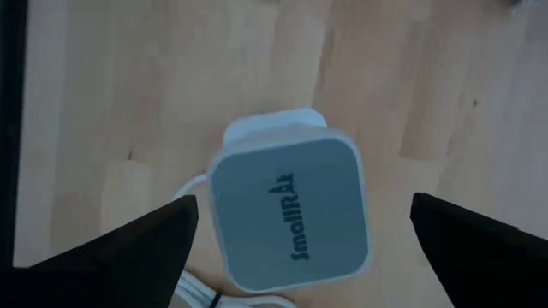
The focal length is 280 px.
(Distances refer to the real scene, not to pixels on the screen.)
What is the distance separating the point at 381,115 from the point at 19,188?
323mm

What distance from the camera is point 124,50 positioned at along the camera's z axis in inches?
8.92

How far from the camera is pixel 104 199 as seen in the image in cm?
24.4

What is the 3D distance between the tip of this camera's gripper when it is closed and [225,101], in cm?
15.2

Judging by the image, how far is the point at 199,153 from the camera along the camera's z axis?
9.51 inches

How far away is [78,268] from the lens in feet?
0.175

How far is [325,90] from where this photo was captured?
237 mm

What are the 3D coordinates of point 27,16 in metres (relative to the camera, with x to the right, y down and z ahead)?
(-0.200, -0.111, 0.220)

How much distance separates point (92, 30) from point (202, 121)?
0.373 ft

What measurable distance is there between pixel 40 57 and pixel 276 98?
0.197 metres

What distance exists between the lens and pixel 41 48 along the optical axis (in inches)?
8.82

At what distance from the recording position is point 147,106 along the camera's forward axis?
0.234 m

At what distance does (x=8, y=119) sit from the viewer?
230mm

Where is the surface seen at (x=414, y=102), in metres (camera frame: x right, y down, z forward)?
(0.121, -0.046, 0.241)

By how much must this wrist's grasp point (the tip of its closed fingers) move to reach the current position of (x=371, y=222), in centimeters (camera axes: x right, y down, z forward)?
(7.7, 4.4, 14.8)

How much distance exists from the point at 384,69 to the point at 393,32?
0.104 ft

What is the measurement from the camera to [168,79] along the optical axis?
231 millimetres

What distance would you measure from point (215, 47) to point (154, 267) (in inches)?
7.70

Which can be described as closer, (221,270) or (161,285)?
(161,285)

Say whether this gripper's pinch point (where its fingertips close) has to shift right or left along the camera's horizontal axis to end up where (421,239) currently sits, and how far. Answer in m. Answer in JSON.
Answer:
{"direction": "right", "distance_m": 0.039}

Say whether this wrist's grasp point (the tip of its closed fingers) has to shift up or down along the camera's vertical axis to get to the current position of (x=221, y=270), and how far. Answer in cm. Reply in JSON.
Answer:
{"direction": "down", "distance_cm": 9.0}

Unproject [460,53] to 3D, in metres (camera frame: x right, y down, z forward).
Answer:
(0.159, -0.088, 0.236)

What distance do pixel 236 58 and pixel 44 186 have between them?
20.2 cm

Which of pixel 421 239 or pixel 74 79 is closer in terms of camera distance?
pixel 421 239
